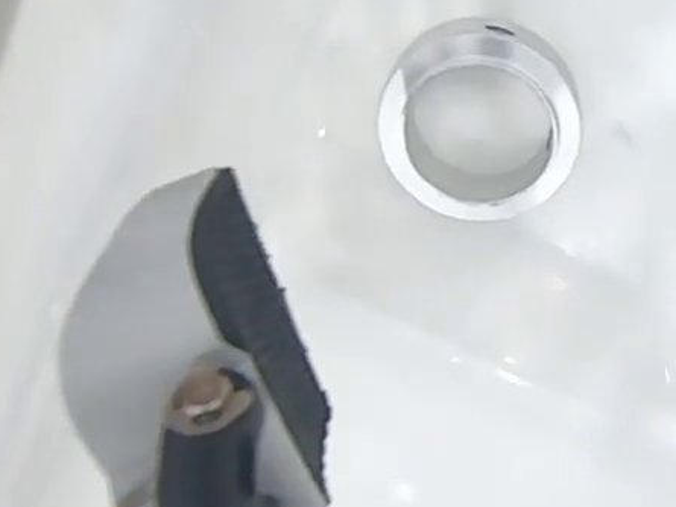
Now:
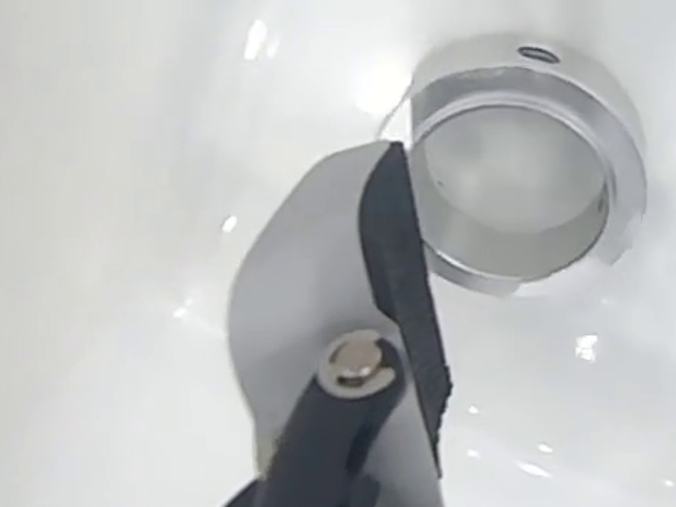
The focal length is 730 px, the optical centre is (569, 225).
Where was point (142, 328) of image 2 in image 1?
hidden
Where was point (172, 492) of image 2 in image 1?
hidden
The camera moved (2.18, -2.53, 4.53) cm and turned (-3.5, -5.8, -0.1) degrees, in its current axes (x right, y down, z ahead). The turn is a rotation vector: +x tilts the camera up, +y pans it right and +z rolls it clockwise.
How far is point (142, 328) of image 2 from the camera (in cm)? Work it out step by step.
Match in image 1: hidden, so can't triangulate
Depth ≈ 17.2 cm
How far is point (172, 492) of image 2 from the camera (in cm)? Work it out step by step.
Match in image 1: hidden, so can't triangulate
Depth ≈ 20.8 cm
